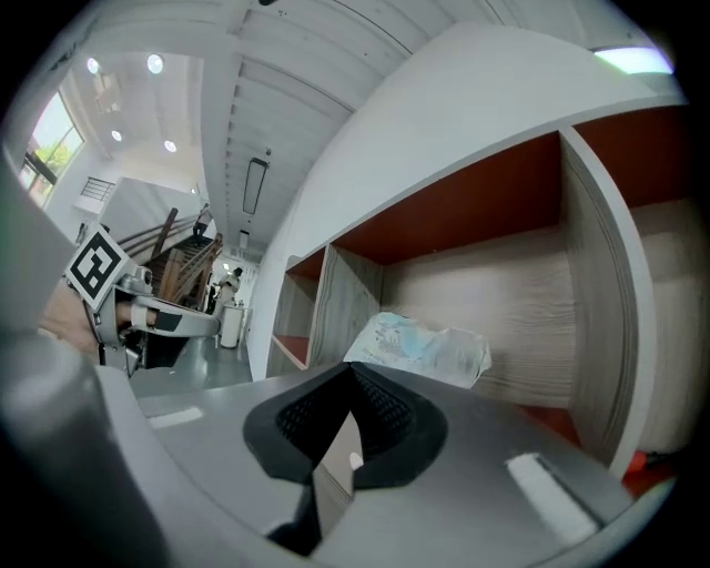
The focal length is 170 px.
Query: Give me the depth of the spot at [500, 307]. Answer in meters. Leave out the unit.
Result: 0.162
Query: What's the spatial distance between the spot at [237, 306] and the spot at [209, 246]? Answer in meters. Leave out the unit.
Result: 1.424
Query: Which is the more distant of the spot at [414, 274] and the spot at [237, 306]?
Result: spot at [237, 306]
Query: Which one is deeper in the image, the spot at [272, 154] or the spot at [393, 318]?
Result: spot at [272, 154]
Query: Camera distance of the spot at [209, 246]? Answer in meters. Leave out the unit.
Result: 2.805
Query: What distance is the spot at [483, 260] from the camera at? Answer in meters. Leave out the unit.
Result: 0.191
